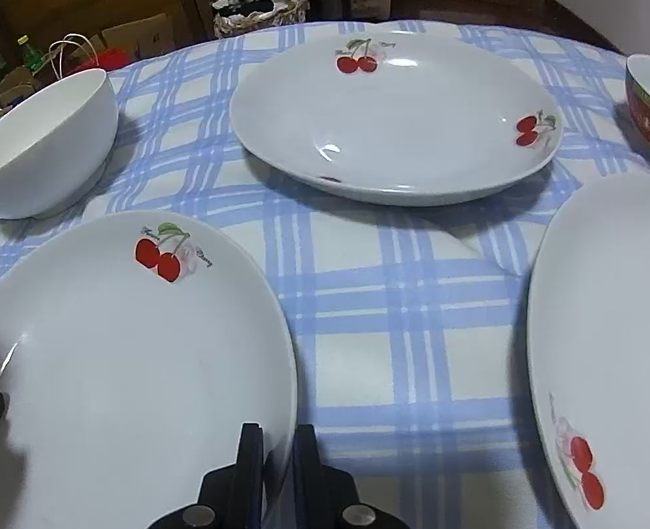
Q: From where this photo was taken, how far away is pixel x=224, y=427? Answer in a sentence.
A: From the lens, pixel x=224, y=427 is about 134mm away.
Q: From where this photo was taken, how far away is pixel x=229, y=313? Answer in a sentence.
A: From the lens, pixel x=229, y=313 is about 154mm away.
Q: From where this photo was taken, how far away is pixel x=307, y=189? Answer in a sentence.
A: From the lens, pixel x=307, y=189 is about 194mm away.
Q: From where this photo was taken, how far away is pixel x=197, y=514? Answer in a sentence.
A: From the lens, pixel x=197, y=514 is about 68mm away.
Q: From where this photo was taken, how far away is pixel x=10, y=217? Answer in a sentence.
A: From the lens, pixel x=10, y=217 is about 211mm away.
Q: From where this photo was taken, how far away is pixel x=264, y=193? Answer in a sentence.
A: From the lens, pixel x=264, y=193 is about 197mm away.
